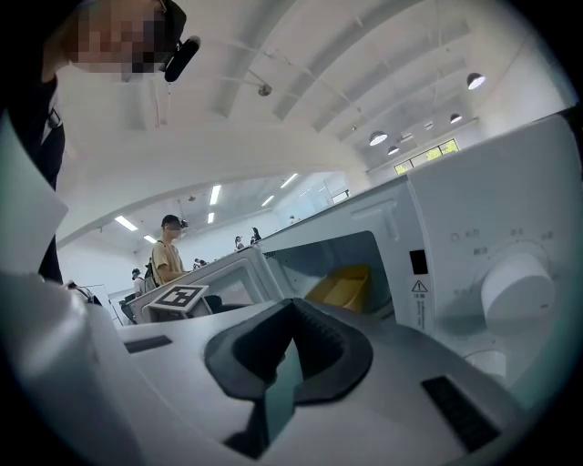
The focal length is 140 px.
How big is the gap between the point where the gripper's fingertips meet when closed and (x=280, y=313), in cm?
2.0

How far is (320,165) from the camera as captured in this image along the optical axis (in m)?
3.430

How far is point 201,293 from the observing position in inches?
6.00

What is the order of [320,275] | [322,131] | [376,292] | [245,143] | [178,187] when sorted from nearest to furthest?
[376,292]
[320,275]
[178,187]
[245,143]
[322,131]

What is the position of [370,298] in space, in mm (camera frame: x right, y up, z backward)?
(160, -137, -246)

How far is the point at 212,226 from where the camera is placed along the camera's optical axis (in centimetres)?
502.9

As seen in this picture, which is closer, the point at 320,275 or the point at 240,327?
the point at 240,327

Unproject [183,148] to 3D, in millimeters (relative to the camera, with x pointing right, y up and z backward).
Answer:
(-1781, 1354, -1689)

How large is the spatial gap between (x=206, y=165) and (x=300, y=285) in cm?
239.4

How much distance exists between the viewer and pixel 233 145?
7.188 ft

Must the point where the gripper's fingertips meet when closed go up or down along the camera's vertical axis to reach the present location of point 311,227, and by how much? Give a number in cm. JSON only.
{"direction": "up", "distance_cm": 5.8}

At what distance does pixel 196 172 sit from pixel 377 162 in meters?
5.951

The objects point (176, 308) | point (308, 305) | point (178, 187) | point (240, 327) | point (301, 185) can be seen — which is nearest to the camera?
point (240, 327)

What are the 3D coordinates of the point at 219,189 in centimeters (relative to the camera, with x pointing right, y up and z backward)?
(-213.4, 121.6, -361.5)

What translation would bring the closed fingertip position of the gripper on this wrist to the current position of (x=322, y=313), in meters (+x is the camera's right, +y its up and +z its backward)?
(0.026, 0.001, 0.027)

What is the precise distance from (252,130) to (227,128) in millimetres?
550

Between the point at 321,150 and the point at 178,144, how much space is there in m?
3.443

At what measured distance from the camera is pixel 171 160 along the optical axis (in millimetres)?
1573

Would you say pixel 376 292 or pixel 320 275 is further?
pixel 320 275

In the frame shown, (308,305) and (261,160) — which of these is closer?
(308,305)

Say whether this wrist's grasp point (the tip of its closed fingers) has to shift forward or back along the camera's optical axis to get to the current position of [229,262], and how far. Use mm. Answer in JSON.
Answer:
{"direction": "forward", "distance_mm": 199}

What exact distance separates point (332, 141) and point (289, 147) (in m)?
2.066

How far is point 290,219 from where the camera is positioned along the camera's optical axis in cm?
530.3

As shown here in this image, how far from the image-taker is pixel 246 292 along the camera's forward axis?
0.323 metres

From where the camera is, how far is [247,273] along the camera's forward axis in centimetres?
32.5

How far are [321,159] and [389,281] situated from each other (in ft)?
13.214

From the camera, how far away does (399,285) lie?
104 mm
